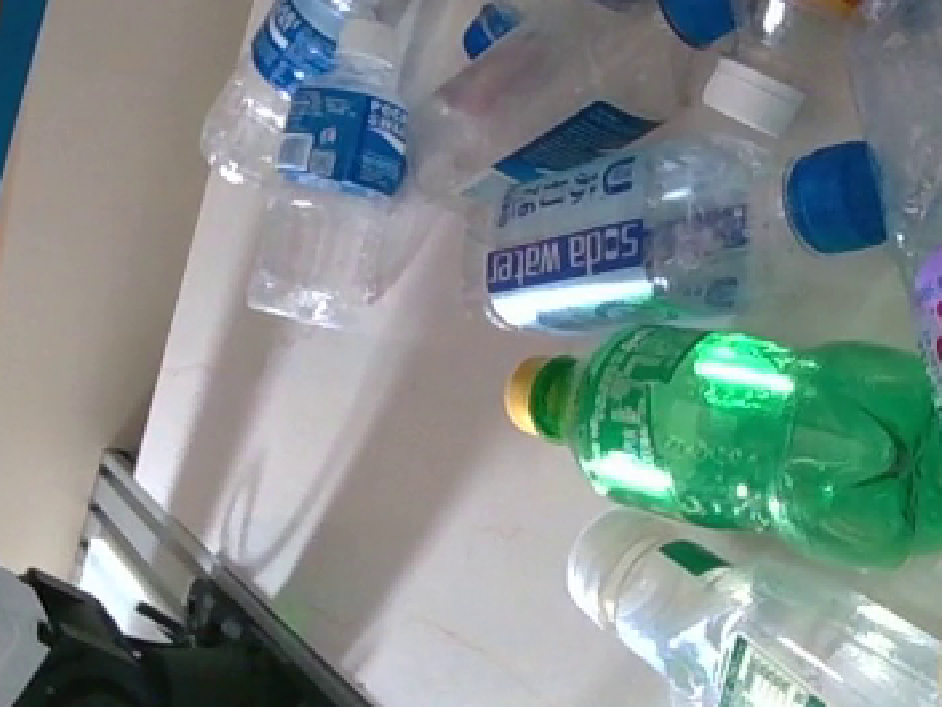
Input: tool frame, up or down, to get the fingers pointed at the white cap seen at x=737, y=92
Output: down
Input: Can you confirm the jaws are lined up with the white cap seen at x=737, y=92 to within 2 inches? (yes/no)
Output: no
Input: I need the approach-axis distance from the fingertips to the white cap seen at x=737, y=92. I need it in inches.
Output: 10.1
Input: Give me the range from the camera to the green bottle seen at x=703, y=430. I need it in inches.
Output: 11.9
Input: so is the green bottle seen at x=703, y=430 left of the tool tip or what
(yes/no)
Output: no
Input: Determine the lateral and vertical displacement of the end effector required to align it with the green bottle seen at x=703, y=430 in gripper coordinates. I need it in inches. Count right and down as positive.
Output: 2.8, 4.4
